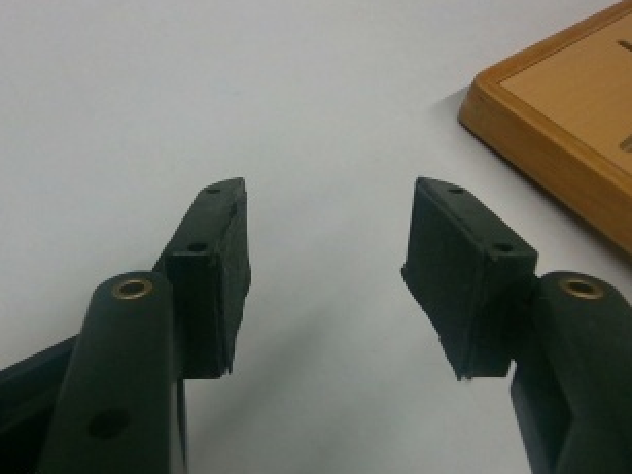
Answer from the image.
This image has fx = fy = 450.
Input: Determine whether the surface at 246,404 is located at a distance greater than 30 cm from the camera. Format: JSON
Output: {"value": false}
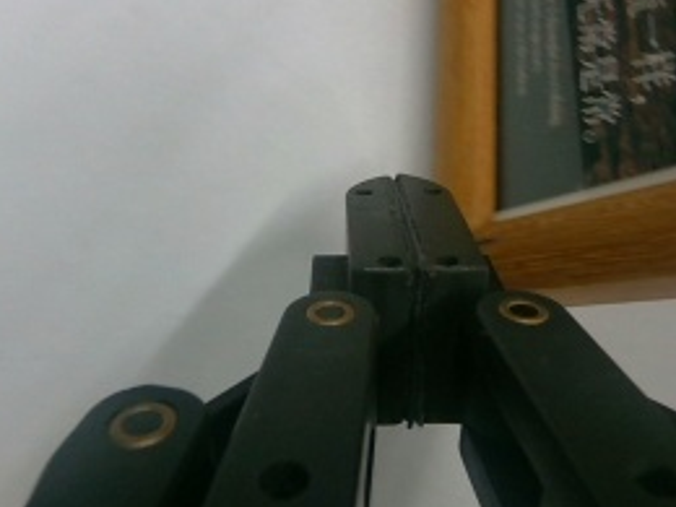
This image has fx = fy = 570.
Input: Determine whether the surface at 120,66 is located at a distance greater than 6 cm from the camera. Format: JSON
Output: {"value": true}
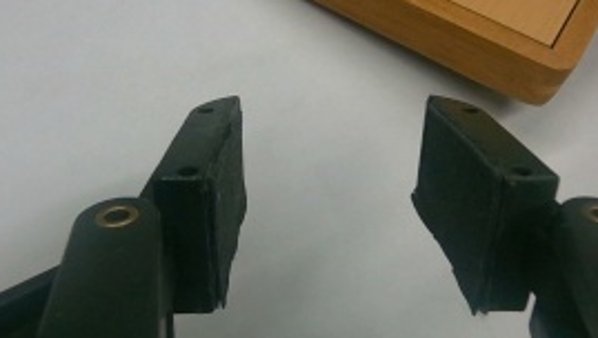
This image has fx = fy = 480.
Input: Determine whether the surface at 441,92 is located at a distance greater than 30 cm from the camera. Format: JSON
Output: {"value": false}
